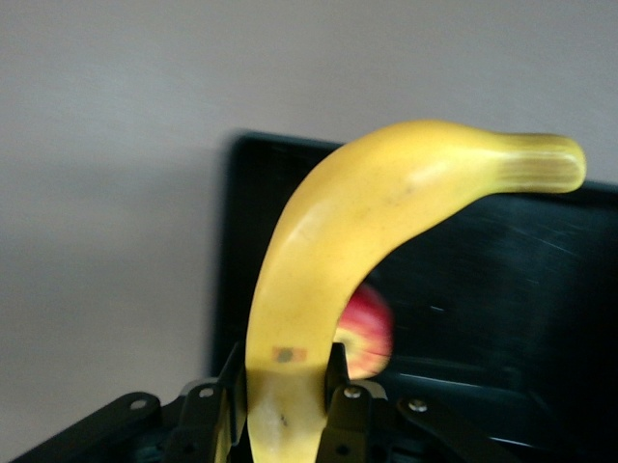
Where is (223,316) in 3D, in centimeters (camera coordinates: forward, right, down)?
(33.0, -7.8, 7.2)

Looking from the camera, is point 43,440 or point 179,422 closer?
point 179,422

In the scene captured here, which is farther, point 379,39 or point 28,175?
point 28,175

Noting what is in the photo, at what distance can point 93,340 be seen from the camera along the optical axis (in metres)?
0.353

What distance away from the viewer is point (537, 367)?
12.31 inches

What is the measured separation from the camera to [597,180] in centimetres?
28.0

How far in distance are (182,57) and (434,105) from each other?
0.647ft

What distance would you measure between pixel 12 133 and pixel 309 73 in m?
0.260

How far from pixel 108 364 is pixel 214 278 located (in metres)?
0.144

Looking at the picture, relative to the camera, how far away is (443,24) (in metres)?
0.268

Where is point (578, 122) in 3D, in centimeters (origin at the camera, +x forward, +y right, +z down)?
(27.3, 19.6, -8.4)

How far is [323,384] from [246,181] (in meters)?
0.203

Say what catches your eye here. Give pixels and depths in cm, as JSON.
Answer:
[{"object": "box", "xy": [483, 280], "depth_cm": 30.2}, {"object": "banana", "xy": [367, 212], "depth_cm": 11.6}, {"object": "apple", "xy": [369, 330], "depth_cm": 25.4}]

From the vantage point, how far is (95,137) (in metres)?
0.311

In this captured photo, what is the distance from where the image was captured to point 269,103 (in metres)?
0.291

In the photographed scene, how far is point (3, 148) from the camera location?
1.055 ft

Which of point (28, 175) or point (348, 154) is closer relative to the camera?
point (348, 154)

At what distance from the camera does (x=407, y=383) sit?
0.327 m
